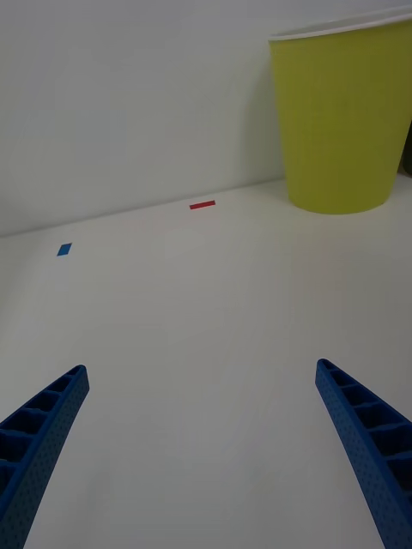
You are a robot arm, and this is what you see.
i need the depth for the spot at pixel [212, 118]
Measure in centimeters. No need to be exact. 57 cm.
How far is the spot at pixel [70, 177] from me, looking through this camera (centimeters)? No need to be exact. 59 cm.
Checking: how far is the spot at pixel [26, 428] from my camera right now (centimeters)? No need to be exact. 13 cm.
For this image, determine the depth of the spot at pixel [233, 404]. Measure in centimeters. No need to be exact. 28 cm.
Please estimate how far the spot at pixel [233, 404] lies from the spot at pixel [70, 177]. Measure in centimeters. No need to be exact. 50 cm.
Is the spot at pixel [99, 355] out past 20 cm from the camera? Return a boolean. True
